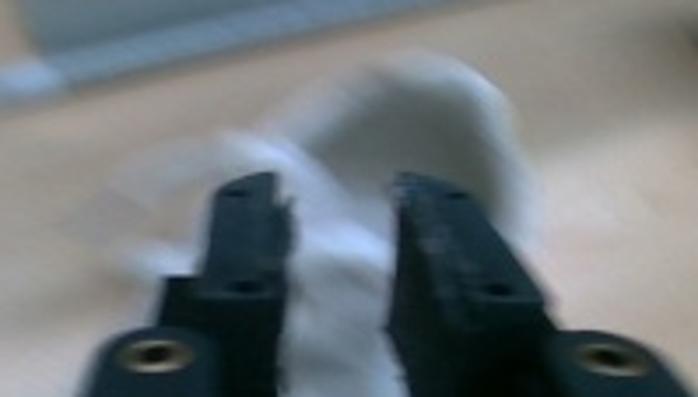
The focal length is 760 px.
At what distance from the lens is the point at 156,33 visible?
275 millimetres

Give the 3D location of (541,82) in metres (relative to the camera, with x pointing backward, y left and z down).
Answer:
(-0.302, -0.073, -0.045)

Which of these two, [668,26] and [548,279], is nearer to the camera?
[548,279]

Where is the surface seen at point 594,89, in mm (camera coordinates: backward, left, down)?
(-307, -94, -42)

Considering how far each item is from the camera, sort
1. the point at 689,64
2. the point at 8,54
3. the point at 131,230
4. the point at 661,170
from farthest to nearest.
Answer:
the point at 689,64, the point at 661,170, the point at 8,54, the point at 131,230

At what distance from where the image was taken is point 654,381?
0.071m

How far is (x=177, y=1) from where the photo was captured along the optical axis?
28.8cm

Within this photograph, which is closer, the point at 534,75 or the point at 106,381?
the point at 106,381

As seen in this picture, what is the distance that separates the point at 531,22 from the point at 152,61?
0.530 feet

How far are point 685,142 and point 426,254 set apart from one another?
0.238 metres

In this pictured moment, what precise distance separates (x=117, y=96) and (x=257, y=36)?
5.7 cm

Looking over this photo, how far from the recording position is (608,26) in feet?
1.108

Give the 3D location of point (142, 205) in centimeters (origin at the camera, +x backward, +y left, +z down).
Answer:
(-22.5, 6.3, 0.2)

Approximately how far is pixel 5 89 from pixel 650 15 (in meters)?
0.272

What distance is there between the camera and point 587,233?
256 millimetres

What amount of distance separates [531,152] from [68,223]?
0.520 ft

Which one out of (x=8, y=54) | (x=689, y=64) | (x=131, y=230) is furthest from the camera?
(x=689, y=64)

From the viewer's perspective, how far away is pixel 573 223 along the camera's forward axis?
0.258 metres

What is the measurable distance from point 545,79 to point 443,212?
221mm

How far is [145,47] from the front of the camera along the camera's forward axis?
267 millimetres

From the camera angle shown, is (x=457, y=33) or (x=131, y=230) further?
(x=457, y=33)

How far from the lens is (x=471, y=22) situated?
1.045ft

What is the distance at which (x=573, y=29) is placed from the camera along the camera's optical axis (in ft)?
1.083
